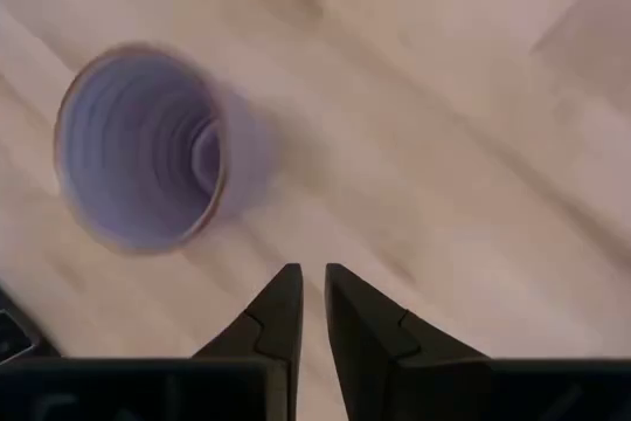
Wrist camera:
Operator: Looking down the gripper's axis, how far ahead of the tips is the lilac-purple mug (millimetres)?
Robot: 129
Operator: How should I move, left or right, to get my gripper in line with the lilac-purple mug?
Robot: left
